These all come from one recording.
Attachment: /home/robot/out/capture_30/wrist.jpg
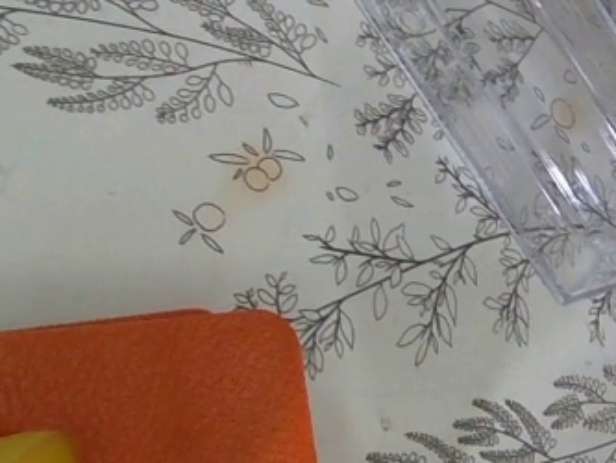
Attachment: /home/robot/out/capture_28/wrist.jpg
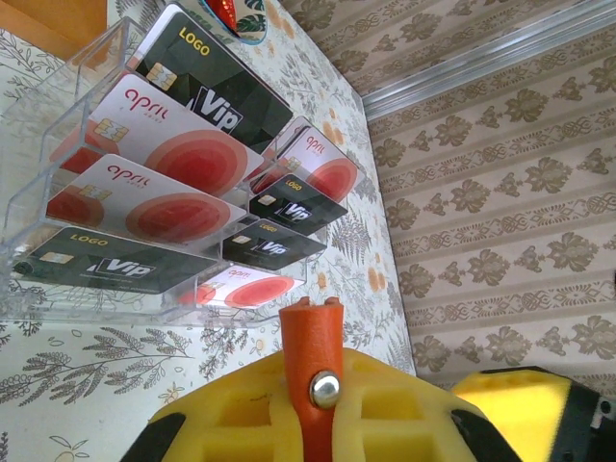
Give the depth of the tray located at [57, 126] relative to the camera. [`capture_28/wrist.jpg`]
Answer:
Roughly 15.1 centimetres
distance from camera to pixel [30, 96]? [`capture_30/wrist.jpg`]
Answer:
Roughly 13.1 centimetres
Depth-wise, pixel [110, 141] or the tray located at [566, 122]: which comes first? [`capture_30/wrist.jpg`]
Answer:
Pixel [110, 141]
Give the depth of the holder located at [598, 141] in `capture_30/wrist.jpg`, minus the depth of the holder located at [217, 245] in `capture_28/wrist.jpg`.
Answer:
-3.1 centimetres
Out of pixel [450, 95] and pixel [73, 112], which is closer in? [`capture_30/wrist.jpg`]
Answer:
Pixel [73, 112]
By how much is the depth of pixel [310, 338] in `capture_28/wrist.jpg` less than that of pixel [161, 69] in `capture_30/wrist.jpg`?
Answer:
7.6 centimetres
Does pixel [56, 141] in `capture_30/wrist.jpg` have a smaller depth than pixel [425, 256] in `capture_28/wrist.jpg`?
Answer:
Yep
